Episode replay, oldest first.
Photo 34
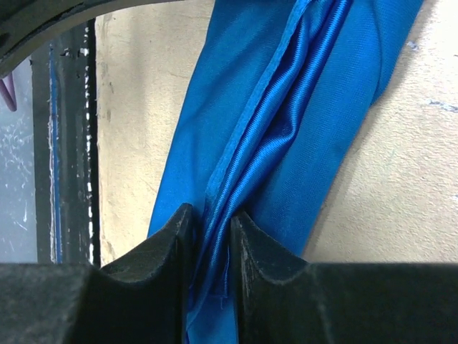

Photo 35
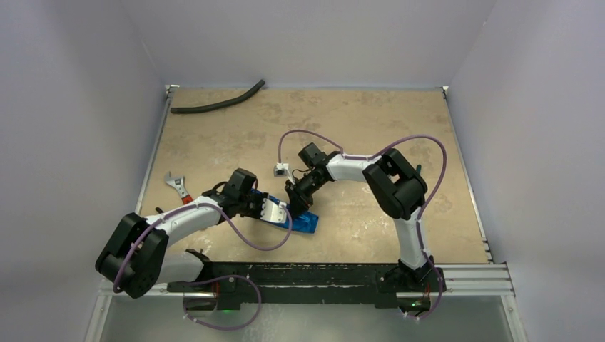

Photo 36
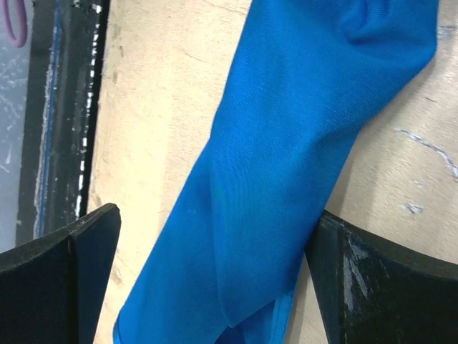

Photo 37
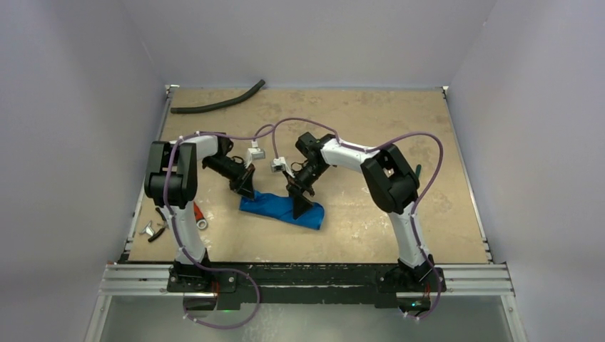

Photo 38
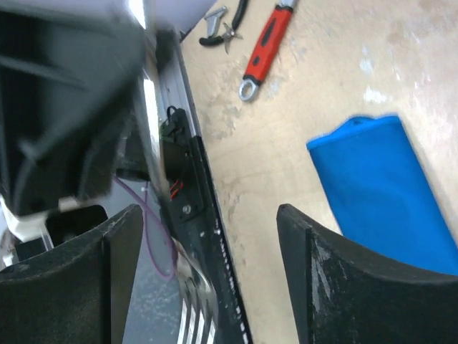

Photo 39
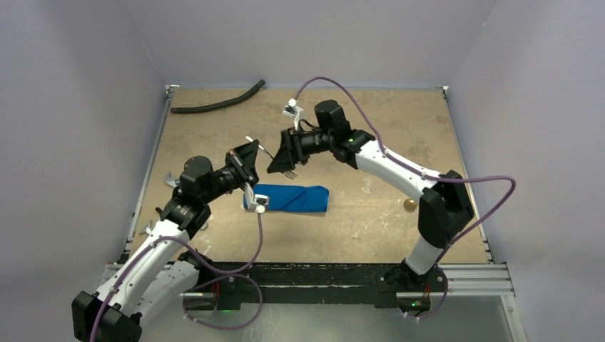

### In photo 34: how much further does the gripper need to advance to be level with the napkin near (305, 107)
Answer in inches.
About 0.5 inches

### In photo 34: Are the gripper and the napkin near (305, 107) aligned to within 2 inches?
No

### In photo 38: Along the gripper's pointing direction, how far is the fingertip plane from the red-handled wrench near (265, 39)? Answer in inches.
About 13.0 inches

